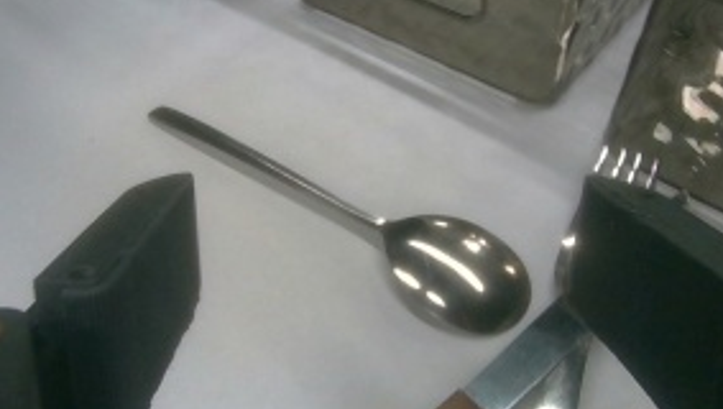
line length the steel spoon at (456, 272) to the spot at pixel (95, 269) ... 14.1 cm
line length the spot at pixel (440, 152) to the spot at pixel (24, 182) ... 18.2 cm
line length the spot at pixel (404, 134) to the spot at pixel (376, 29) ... 6.5 cm
